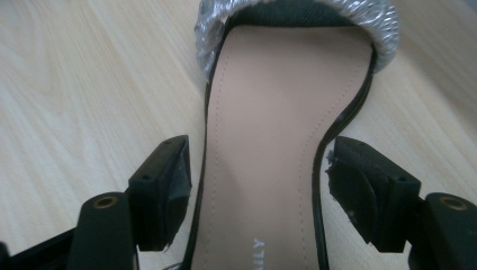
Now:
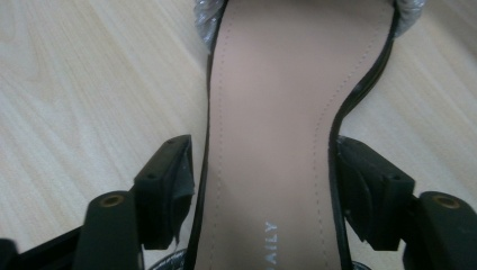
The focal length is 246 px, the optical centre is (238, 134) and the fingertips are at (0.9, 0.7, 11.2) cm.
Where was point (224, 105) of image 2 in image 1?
[220, 127]
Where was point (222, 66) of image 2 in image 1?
[219, 94]
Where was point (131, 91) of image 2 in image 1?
[133, 109]
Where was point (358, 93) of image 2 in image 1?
[341, 123]
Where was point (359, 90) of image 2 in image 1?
[342, 119]
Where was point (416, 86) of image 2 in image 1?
[394, 120]
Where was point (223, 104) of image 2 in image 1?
[219, 127]
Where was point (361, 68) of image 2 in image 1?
[344, 99]
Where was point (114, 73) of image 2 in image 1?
[119, 92]
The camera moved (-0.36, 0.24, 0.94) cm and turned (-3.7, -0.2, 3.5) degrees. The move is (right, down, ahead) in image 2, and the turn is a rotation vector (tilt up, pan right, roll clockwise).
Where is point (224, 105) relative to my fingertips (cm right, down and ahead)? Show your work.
Same point in image 1: (220, 127)
Lens distortion: small
Corrected for the turn = (220, 127) rotated by (3.7, 0.2, -3.5) degrees = (220, 112)
Shift in y = 112 − 105 = 7 px, too small to triangulate
Depth by eye ≈ 10.0 cm
Right of the camera = (x − centre x) × depth ÷ focal length = (224 − 238) × 10.0 ÷ 246 = -0.6 cm
Down from the camera = (y − centre y) × depth ÷ focal length = (105 − 134) × 10.0 ÷ 246 = -1.2 cm
Offset = (right, down, depth) − fingertips = (-0.6, -1.2, 10.0) − (0.9, 0.7, 11.2) = (-1.5, -1.9, -1.2) cm
Is that point where the fingertips would close? no
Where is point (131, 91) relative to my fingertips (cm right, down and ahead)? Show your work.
Same point in image 1: (133, 109)
Lens distortion: small
Corrected for the turn = (133, 109) rotated by (3.7, 0.2, -3.5) degrees = (131, 99)
Shift in y = 99 − 91 = 8 px, too small to triangulate
Depth by eye ≈ 13.2 cm
Right of the camera = (x − centre x) × depth ÷ focal length = (131 − 238) × 13.2 ÷ 246 = -5.7 cm
Down from the camera = (y − centre y) × depth ÷ focal length = (91 − 134) × 13.2 ÷ 246 = -2.3 cm
Offset = (right, down, depth) − fingertips = (-5.7, -2.3, 13.2) − (0.9, 0.7, 11.2) = (-6.6, -3.0, 2.0) cm
Is that point where the fingertips would close? no
